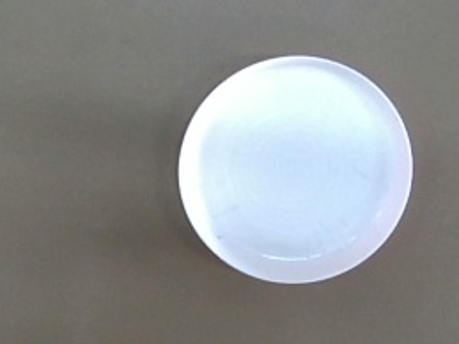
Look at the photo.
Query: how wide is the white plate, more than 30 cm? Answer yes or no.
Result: no
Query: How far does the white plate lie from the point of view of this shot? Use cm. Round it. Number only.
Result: 56
